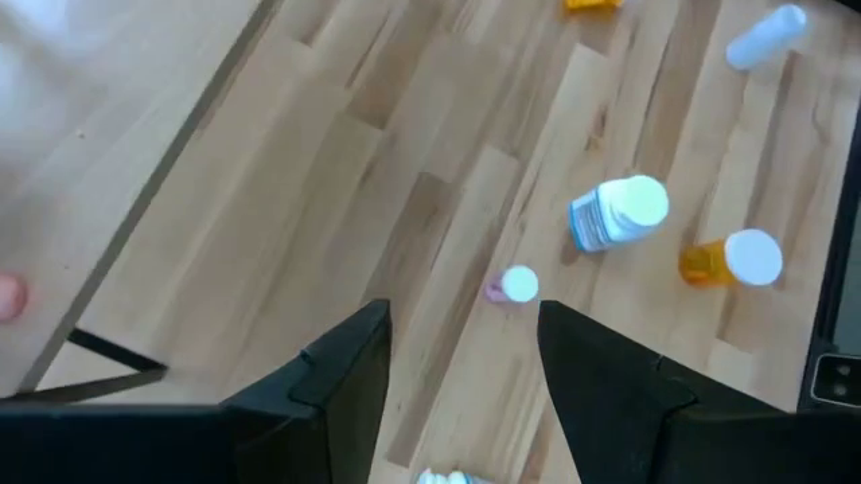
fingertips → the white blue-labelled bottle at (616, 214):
254 millimeters
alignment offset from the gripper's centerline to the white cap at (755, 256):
246 millimeters right, then 70 millimeters down
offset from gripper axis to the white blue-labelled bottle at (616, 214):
126 millimeters right, then 33 millimeters down
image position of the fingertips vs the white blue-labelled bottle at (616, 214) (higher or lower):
lower
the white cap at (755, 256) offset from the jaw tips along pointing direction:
225 millimeters
